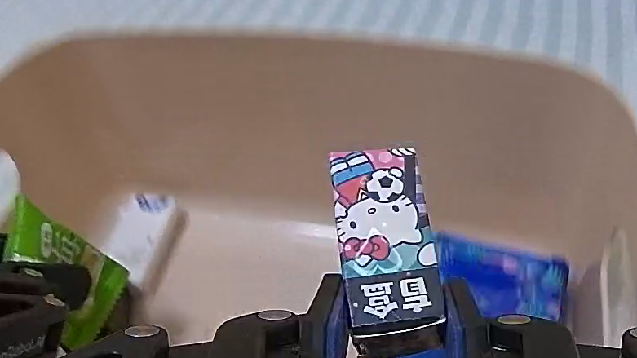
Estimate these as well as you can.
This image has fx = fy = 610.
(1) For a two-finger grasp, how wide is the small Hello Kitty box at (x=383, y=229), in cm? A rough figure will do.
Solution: roughly 2 cm
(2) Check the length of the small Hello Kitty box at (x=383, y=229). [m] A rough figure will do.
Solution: roughly 0.05 m
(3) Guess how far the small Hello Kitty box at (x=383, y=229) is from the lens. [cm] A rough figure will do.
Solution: roughly 13 cm
